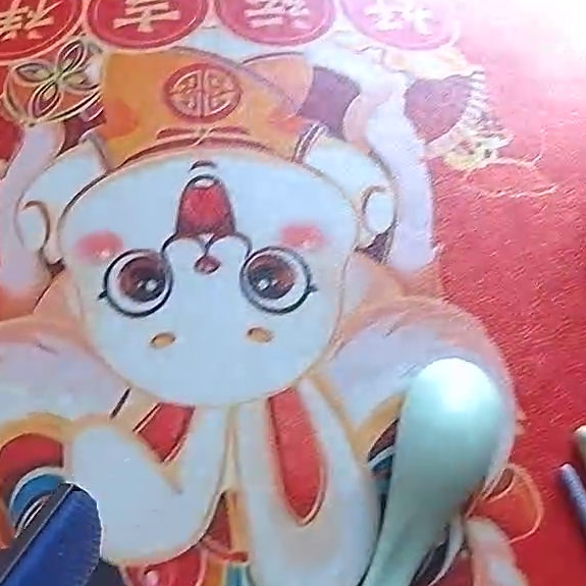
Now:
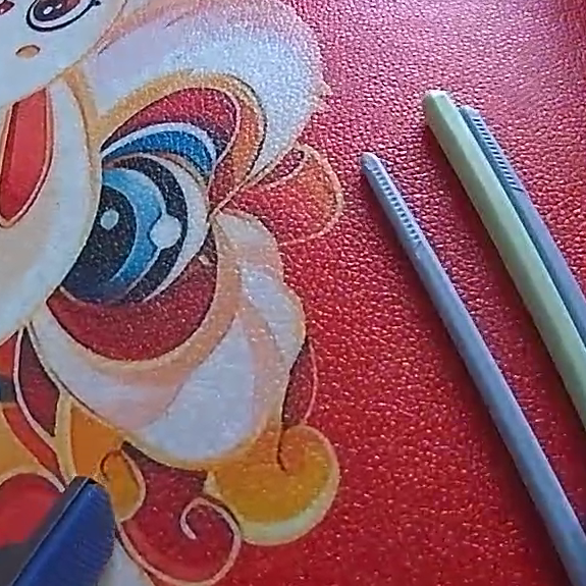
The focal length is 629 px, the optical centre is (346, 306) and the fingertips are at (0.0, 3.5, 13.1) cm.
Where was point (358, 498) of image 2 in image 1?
out of view
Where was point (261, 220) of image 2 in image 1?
[495, 524]
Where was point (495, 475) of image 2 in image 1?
out of view
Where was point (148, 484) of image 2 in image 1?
out of view
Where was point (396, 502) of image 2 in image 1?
out of view
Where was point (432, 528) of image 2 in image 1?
out of view
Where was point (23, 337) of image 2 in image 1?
out of view
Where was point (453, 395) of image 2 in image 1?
out of view
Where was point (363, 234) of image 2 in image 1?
[556, 531]
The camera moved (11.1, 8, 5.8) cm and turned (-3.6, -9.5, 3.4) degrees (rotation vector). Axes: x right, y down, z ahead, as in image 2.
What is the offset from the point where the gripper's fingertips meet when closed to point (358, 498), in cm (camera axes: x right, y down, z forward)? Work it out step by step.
Match in image 1: out of view, so can't triangulate
Estimated depth: about 11.8 cm
Right of the camera = (x - centre x) * depth / focal length = (358 - 346) * 11.8 / 629 = 0.2 cm
Down from the camera = (y - centre y) * depth / focal length = (498 - 306) * 11.8 / 629 = 3.6 cm
Offset = (right, down, depth) - fingertips = (0.2, 3.6, 11.8) - (0.0, 3.5, 13.1) = (0.2, 0.1, -1.3) cm
Would closing now pinch that exact spot? yes
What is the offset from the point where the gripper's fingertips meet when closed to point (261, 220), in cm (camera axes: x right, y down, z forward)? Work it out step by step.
Match in image 1: (495, 524)
Lens distortion: noticeable, but triangulation still works here
Corrected for the turn = (495, 524) rotated by (3.6, 9.5, -3.4) degrees = (619, 479)
Parallax in x = 619 - 261 = 358 px
Pixels from centre = 619 - 346 = 273 px
Depth = (focal length * move right - pixels from centre * move ahead) / parallax = (629 * 11.1 - 273 * 5.8) / 358 = (6981.9 - 1583.4) / 358 = 5398.5 / 358 = 15.1 cm
Right of the camera = (x - centre x) * depth / focal length = (261 - 346) * 15.1 / 629 = -2.0 cm
Down from the camera = (y - centre y) * depth / focal length = (220 - 306) * 15.1 / 629 = -2.1 cm
Offset = (right, down, depth) - fingertips = (-2.0, -2.1, 15.1) - (0.0, 3.5, 13.1) = (-2.0, -5.6, 2.0) cm
Would closing now pinch that exact spot? no
